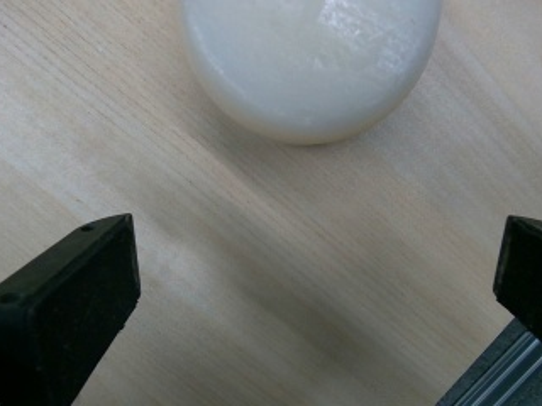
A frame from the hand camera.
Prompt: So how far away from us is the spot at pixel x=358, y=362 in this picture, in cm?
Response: 14

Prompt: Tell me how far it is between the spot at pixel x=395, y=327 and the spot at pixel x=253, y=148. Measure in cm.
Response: 8

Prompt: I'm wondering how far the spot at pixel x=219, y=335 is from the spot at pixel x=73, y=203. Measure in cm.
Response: 7

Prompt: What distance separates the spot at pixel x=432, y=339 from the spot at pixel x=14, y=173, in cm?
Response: 16

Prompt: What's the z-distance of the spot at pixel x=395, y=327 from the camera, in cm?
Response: 14

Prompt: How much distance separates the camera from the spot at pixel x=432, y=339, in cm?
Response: 14

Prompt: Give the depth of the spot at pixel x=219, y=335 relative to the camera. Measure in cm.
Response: 13

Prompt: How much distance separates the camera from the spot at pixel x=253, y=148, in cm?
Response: 12

